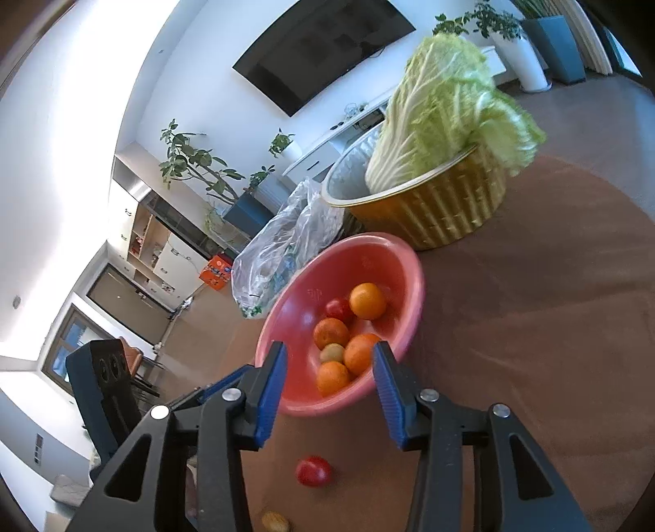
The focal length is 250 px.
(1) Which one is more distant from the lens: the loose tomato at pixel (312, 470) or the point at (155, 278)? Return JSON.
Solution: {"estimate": "point at (155, 278)"}
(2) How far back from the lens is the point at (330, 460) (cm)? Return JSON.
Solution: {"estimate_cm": 18.6}
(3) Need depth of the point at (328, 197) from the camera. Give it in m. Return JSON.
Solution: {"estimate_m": 0.279}
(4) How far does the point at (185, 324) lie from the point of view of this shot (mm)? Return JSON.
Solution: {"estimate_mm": 3514}
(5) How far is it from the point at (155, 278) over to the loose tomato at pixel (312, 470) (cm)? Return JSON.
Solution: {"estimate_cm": 520.5}
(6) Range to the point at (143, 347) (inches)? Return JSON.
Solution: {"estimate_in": 145.5}
